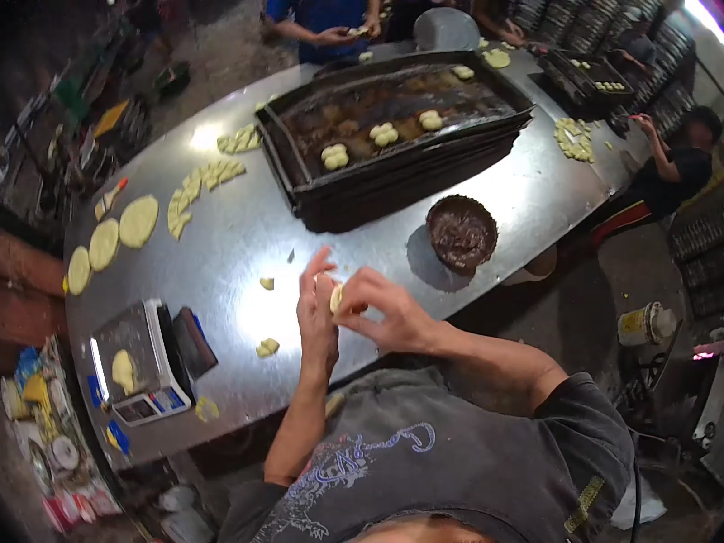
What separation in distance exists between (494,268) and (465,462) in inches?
25.95

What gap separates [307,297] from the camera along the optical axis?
35.9cm

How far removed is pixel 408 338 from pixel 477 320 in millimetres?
1561

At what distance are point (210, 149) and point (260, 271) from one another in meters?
0.556

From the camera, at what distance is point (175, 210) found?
79.6 centimetres

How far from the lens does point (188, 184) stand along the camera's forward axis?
32.44 inches

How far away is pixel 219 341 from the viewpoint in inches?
27.13

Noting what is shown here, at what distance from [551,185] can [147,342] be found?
141.1cm

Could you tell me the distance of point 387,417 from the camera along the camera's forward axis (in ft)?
1.079

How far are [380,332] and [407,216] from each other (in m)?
0.553

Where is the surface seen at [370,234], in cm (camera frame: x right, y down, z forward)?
(2.5, -10.4, 78.6)

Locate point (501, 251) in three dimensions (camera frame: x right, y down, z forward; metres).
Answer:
(0.418, -0.063, 0.760)

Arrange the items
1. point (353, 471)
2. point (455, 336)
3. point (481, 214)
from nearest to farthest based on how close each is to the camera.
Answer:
point (353, 471), point (455, 336), point (481, 214)

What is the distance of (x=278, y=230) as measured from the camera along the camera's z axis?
77.3cm

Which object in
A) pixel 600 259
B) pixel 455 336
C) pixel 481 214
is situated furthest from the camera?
pixel 600 259

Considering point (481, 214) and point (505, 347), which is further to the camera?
point (481, 214)

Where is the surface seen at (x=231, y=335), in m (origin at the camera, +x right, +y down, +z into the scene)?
(-0.360, 0.174, 0.694)

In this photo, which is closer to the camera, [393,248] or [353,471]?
[353,471]

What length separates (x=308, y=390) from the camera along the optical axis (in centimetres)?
34.4

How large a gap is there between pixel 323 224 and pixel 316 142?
0.765 ft

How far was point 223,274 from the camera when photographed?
75.3 centimetres

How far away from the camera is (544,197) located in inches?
32.26
